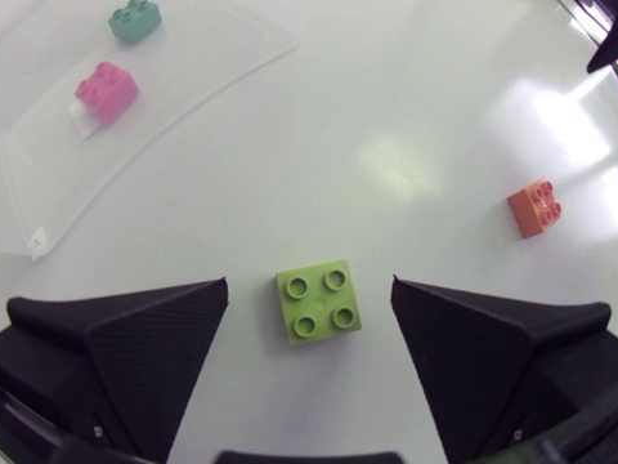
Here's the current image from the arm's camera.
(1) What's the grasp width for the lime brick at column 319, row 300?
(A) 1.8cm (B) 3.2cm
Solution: (B)
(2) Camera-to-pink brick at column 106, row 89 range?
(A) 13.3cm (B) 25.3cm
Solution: (A)
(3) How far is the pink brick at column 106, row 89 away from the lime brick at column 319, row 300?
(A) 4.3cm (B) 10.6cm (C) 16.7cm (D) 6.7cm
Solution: (C)
